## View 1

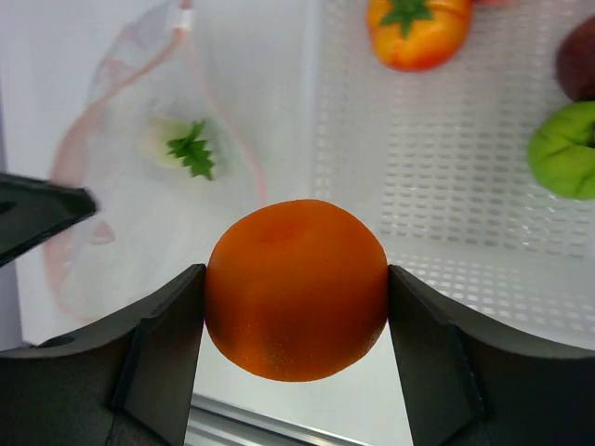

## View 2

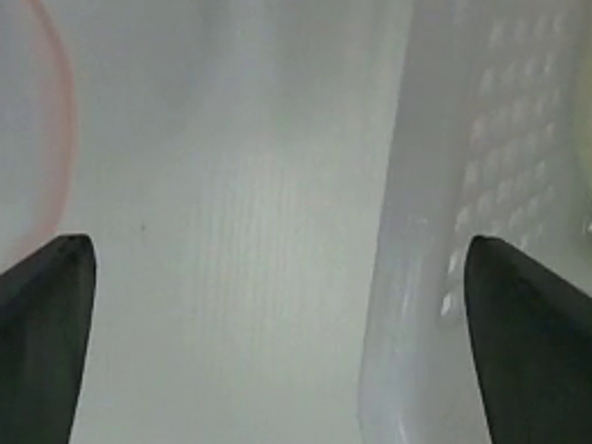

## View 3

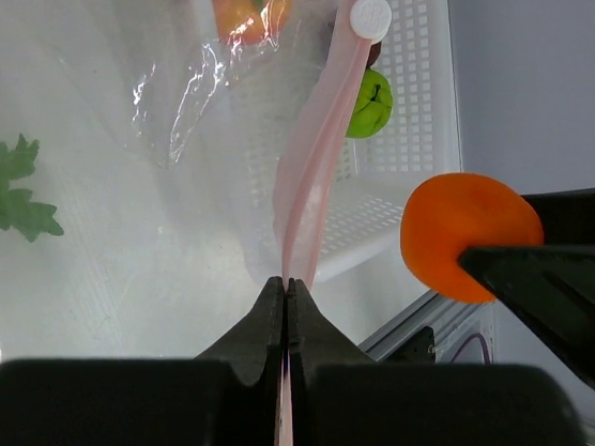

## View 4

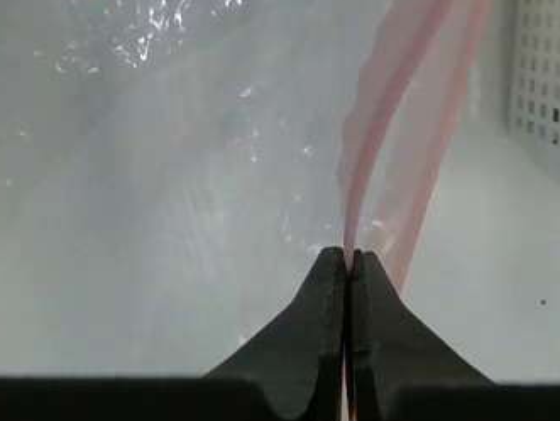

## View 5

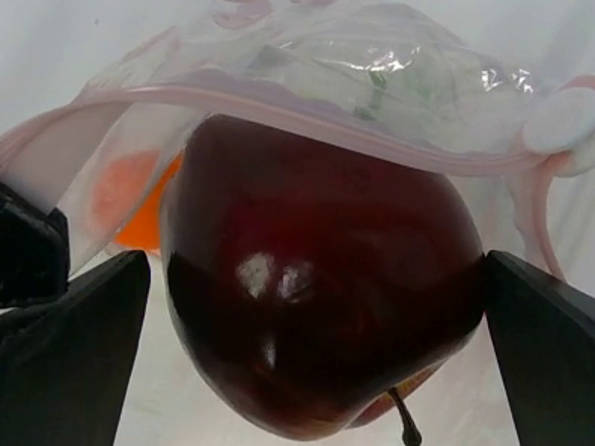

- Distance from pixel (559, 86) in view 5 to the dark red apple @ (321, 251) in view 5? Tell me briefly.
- roughly 30.4 cm
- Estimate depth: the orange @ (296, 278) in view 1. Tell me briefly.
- About 11.6 cm from the camera.
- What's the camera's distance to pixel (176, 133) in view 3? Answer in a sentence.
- Pixel (176, 133) in view 3 sits about 35.5 cm away.
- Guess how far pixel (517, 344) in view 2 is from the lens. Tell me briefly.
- 12.1 cm from the camera.
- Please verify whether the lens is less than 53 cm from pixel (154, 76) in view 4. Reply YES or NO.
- YES.
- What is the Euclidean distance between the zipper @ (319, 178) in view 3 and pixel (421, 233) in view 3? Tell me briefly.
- Looks like 9.6 cm.
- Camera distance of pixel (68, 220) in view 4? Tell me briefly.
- Somewhere near 29.6 cm.
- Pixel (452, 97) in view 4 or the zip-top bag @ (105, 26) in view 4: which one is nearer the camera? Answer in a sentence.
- The zip-top bag @ (105, 26) in view 4 is closest.
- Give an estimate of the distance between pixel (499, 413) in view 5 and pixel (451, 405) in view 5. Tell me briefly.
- Straight line: 2.7 cm.
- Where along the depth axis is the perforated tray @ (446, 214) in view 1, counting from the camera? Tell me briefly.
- Around 33.6 cm.
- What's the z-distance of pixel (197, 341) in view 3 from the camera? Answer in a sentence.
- The depth is 39.5 cm.
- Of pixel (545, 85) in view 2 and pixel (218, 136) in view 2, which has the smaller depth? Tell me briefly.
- Pixel (545, 85) in view 2.
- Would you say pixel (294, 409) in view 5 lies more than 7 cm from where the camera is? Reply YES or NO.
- YES.
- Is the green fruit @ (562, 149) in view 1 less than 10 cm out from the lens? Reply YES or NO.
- NO.
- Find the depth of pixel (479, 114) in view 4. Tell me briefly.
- Looks like 34.8 cm.
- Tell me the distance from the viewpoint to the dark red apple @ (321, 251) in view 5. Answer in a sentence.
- The dark red apple @ (321, 251) in view 5 sits about 11.6 cm away.
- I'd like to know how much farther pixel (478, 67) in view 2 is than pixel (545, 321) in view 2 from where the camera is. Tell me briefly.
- About 7.3 cm.
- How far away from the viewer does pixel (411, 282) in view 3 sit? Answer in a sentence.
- The depth is 61.0 cm.
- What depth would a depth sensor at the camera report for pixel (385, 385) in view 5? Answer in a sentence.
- I'd say 12.5 cm.
